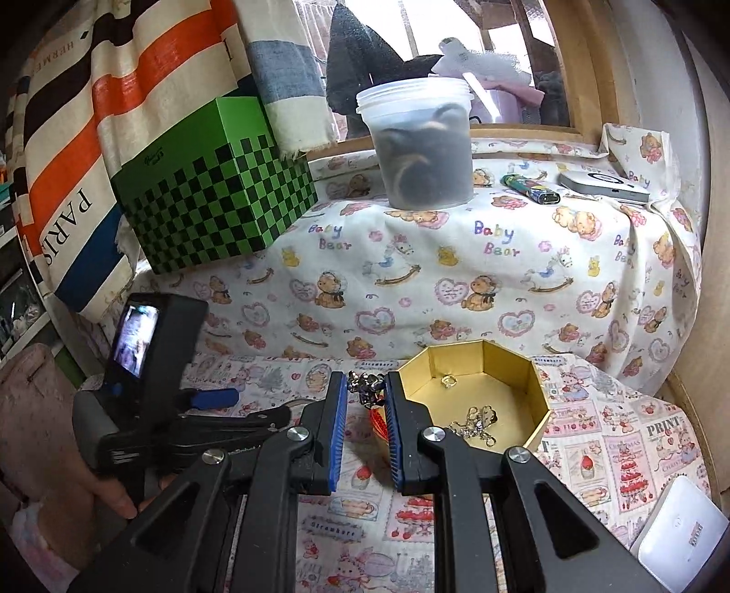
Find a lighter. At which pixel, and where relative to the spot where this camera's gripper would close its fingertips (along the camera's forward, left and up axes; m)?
[532, 189], offset (0.061, -0.139, 0.135)

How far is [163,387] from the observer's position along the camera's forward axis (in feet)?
0.388

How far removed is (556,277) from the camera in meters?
0.187

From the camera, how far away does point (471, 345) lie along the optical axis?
0.736ft

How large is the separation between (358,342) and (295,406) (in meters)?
0.089

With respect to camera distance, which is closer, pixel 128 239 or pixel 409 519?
pixel 409 519

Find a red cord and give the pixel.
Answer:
[378, 420]

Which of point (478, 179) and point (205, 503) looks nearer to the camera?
point (205, 503)

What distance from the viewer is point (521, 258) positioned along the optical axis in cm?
18.8

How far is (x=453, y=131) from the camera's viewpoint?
17.1cm

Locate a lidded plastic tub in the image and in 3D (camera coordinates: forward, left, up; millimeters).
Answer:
(422, 146), at (179, -42, 119)

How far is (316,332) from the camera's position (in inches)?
11.29

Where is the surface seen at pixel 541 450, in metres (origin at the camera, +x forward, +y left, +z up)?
(0.155, -0.129, -0.104)

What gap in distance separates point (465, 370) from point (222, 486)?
0.728 ft

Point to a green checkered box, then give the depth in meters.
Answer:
(215, 192), 0.187 meters

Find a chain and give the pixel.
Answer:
[477,420]

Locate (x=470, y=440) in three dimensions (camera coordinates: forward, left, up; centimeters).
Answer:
(18.1, -7.8, -9.9)

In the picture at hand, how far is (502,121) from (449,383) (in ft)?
1.132

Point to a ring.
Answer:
(450,380)

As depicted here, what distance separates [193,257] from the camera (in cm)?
23.3

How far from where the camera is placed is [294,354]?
31.7cm

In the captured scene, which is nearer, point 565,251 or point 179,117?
point 565,251

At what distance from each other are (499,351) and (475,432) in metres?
0.068
